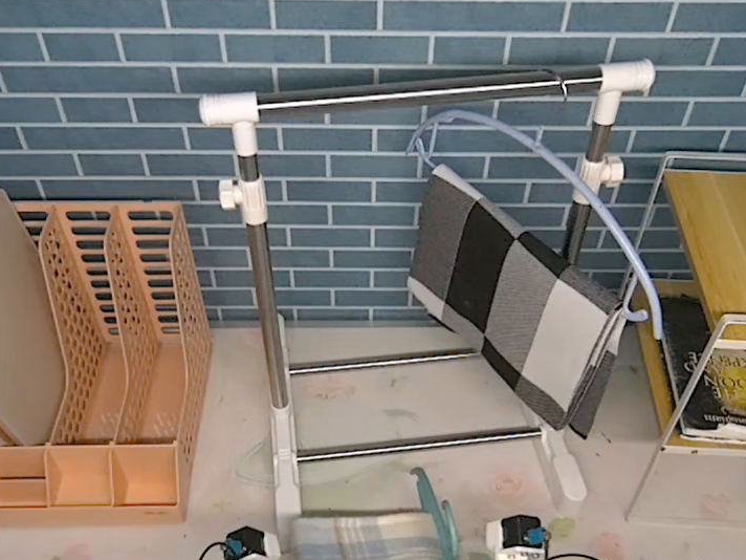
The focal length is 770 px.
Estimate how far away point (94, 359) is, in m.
1.141
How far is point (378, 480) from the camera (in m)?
1.050
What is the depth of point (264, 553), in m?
0.773
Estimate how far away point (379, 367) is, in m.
1.154
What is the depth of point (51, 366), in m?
1.042
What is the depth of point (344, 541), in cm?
90.6
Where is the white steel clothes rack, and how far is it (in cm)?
(284, 450), 103.2 cm
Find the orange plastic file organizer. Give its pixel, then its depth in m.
(130, 365), 1.042 m
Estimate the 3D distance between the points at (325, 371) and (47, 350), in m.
0.388
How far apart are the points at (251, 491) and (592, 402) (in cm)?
46.5
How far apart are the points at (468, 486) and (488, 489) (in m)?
0.027
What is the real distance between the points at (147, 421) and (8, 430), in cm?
20.2
